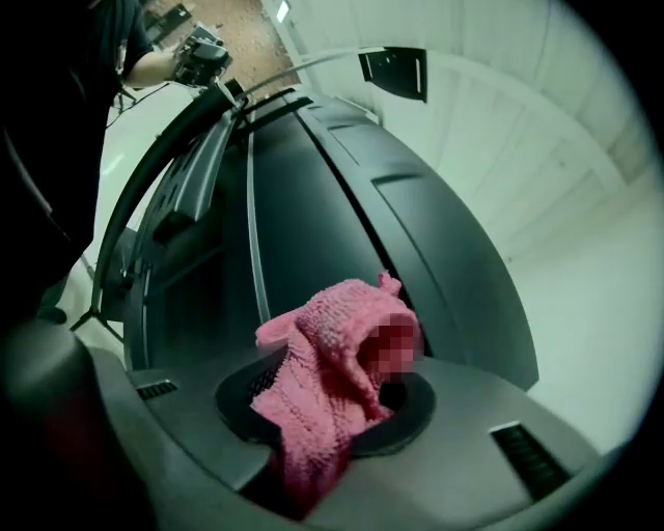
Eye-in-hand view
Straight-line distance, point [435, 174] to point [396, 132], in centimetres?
251.6

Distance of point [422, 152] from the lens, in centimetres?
153.2

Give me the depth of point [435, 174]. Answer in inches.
6.2

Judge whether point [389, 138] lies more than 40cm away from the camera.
No.

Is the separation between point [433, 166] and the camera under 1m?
No.

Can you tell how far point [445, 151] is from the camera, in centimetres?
119.2

